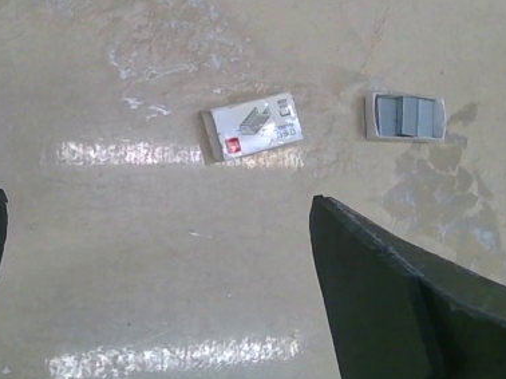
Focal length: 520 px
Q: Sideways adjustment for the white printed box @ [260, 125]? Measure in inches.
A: right: 2.1
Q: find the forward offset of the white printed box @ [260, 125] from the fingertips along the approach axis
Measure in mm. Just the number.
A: 122
